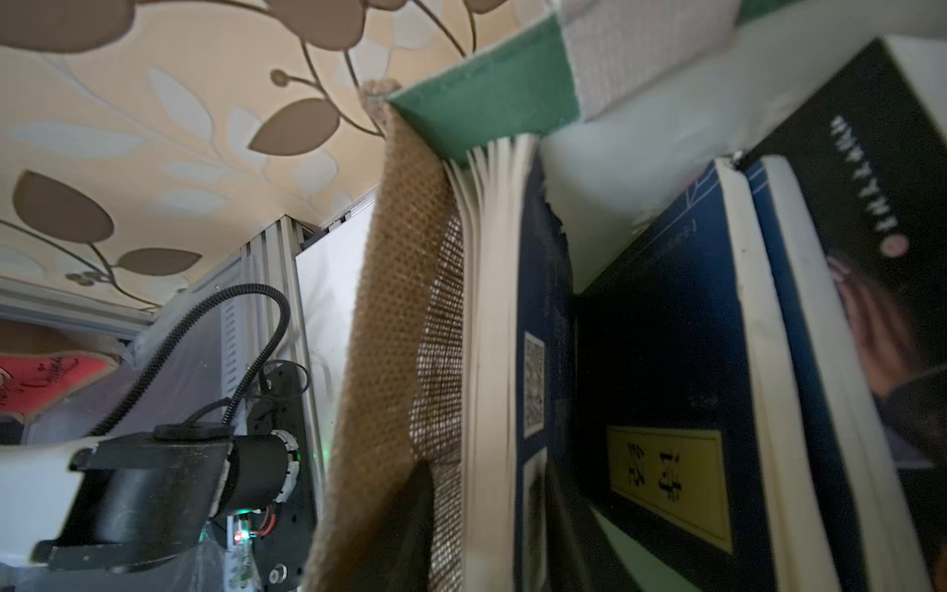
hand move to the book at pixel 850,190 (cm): 11.2 right, 6.8 up and 4.1 forward
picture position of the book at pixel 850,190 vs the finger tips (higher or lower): higher
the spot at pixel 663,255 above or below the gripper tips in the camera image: above
